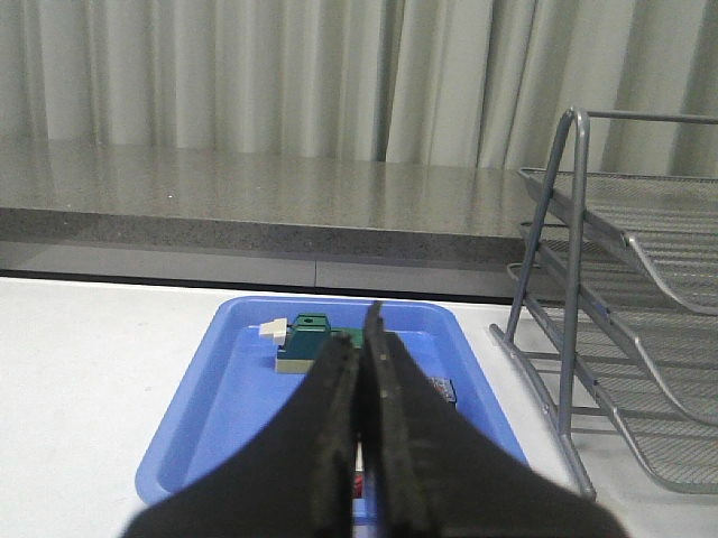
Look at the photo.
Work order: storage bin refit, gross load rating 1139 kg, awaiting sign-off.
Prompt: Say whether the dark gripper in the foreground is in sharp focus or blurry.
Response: Blurry.

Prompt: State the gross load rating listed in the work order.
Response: The gross load rating listed is 1139 kg.

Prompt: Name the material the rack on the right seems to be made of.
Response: Metal, apparently wire mesh.

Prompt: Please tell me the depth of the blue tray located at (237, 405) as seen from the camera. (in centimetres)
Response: 48.1

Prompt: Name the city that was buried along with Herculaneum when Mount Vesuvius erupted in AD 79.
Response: Pompeii was buried along with Herculaneum in that eruption.

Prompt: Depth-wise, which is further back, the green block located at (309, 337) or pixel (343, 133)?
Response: pixel (343, 133)

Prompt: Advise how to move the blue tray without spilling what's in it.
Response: Keep it level and move slowly.

